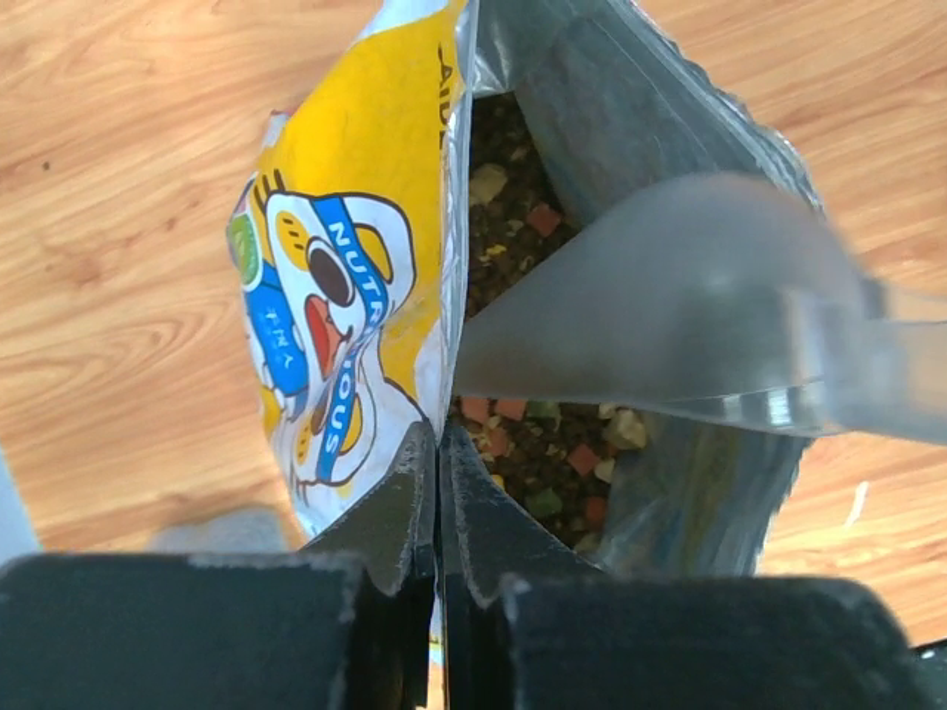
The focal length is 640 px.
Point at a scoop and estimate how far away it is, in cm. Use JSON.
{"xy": [706, 314], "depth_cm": 10.9}
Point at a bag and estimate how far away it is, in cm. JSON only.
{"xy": [348, 222], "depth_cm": 16.4}
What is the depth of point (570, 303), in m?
0.128
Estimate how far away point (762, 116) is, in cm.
40.3
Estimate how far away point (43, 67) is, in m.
0.419
